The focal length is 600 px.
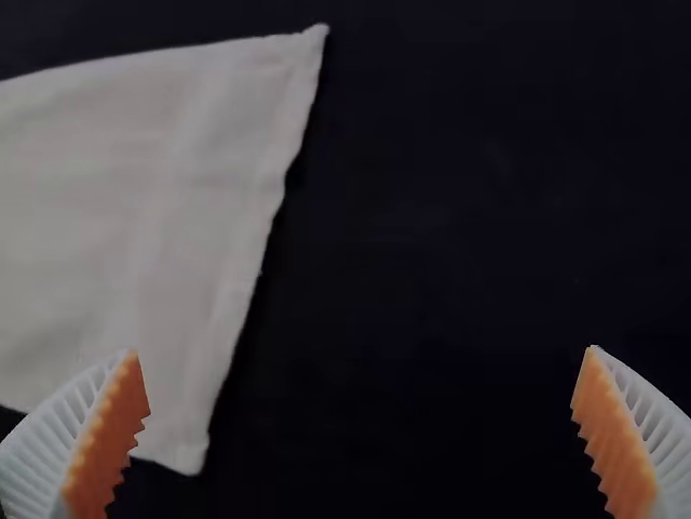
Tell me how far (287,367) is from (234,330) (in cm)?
2.8

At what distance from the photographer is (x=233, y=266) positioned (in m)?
0.264

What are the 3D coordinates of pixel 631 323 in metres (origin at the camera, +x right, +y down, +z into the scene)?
(0.118, 0.022, 0.228)

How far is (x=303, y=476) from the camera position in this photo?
223 mm

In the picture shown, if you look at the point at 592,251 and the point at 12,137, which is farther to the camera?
the point at 12,137

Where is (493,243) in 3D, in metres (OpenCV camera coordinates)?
(0.063, -0.013, 0.261)

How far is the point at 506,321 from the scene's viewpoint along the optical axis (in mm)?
242

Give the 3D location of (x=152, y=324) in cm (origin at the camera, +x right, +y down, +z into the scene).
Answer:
(-9.1, 2.4, 25.7)

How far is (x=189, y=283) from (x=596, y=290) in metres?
0.182

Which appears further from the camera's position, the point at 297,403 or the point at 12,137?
the point at 12,137

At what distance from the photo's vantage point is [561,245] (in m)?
0.254

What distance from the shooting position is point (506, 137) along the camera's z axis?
0.933 ft

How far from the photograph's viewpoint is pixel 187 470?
0.742 feet

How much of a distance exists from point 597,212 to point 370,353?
124 mm

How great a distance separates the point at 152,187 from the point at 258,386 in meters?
0.123

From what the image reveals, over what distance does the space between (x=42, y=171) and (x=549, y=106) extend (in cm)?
30.2

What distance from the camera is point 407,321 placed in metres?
0.251

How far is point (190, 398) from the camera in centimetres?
23.7

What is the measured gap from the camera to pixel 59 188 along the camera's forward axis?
311mm

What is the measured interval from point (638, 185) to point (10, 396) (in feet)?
1.112
